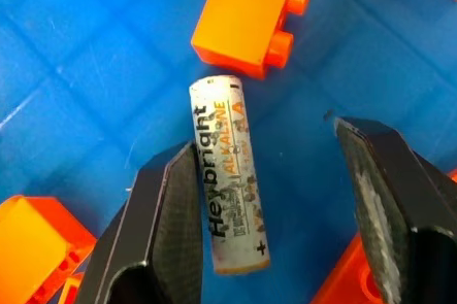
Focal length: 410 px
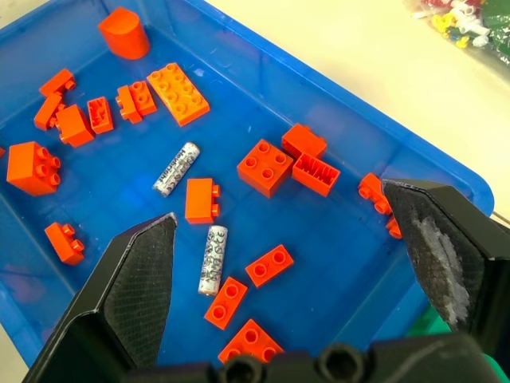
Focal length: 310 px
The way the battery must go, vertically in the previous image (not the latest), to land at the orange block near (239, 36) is up.
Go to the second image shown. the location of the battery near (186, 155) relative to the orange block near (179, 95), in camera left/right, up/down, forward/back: 0.01 meters to the right, 0.05 meters down and 0.02 meters back
